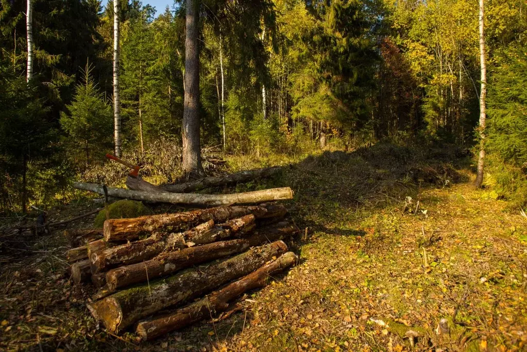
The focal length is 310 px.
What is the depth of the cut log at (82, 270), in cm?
444.3
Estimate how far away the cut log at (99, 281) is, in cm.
416.4
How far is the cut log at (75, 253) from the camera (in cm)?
473.0
